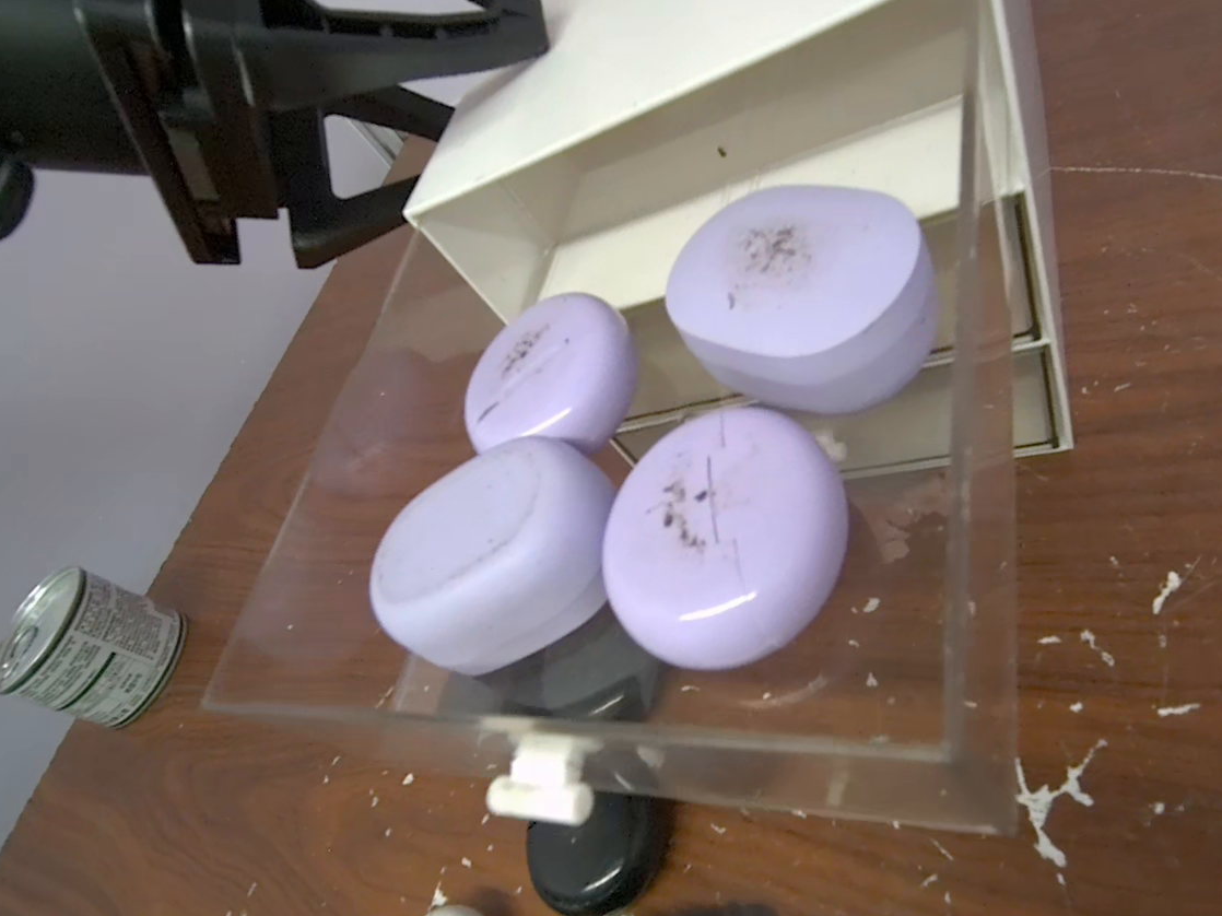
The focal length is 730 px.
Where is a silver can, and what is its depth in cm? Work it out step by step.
Location: (85, 657)
Endpoints: (12, 618), (163, 686)
Apparent size = √((163 - 12)² + (686 - 618)²) = 166 px
Real size ≈ 10.0 cm
Distance from the camera = focal length × real size / apparent size = 730 × 10.0 / 166 = 44.0 cm
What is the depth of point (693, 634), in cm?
13.5
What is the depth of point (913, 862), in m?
0.207
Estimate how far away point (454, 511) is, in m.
0.174
